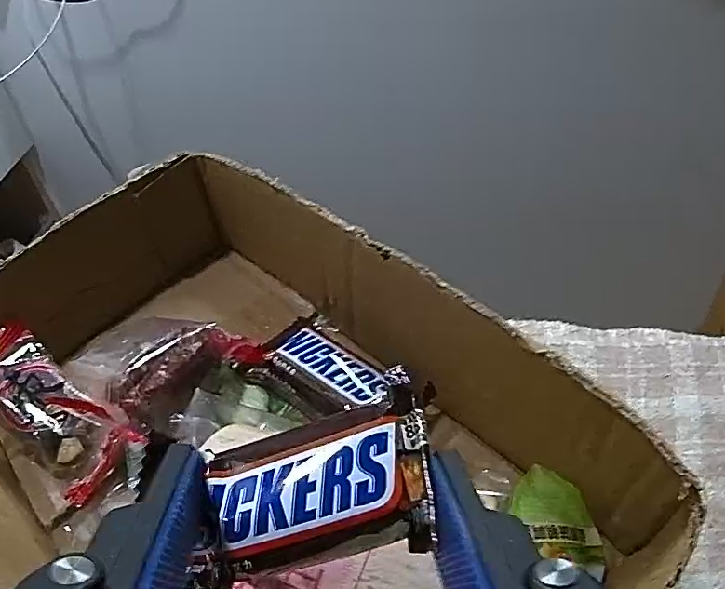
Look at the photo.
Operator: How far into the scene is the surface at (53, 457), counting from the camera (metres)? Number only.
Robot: 0.20
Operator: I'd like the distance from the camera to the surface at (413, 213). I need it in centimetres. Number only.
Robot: 69
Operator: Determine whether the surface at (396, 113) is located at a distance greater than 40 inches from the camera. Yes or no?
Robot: no
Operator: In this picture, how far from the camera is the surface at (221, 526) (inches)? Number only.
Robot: 4
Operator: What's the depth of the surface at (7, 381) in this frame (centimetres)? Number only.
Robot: 20
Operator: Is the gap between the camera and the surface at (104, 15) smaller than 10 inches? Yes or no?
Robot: no
